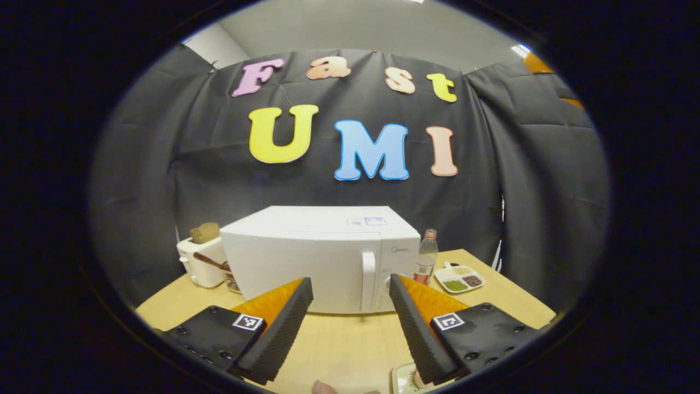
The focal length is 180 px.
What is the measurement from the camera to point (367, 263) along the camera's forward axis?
29.3 centimetres

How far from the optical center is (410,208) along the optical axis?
83.9 cm

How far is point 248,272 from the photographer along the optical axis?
0.322 meters

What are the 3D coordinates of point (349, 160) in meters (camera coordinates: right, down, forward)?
(-0.002, -0.214, 0.800)

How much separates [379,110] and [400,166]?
13.88 inches

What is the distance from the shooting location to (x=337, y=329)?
30.6 cm

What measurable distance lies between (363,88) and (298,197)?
742 millimetres

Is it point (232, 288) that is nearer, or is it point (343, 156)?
point (232, 288)

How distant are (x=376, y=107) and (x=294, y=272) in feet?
2.941

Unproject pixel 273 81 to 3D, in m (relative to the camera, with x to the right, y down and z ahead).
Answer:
(-0.436, -0.766, 0.694)

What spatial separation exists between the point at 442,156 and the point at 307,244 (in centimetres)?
87.1

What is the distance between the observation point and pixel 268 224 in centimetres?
37.7

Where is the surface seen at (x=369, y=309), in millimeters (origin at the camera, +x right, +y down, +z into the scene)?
(46, 294, 340)

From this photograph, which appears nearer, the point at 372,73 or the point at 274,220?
the point at 274,220

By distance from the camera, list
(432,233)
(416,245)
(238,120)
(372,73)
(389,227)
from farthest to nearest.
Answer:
(372,73), (238,120), (432,233), (389,227), (416,245)

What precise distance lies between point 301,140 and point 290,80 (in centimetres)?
46.4

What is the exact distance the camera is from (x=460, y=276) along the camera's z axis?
1.553 ft

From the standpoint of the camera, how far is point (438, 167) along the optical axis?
33.07 inches

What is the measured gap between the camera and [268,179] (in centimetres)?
74.2

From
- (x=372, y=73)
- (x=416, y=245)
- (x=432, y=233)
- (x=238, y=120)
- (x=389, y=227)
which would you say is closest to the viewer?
(x=416, y=245)

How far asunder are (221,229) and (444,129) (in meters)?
1.137

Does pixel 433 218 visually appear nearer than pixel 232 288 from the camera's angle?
No

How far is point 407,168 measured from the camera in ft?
2.734
